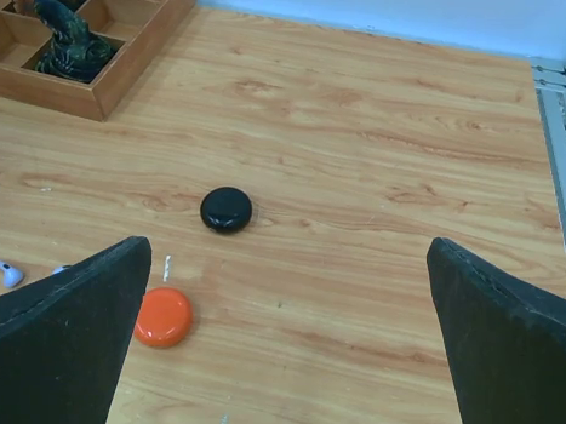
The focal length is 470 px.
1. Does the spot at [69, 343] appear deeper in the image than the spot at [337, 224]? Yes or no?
no
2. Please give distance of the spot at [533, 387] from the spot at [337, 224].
38.6cm
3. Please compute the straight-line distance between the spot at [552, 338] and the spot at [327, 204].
40.7cm
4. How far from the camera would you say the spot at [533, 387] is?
8.2cm
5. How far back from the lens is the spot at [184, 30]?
63.6cm
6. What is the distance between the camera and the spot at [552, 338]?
7.6cm
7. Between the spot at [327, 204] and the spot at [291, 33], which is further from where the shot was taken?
the spot at [291, 33]
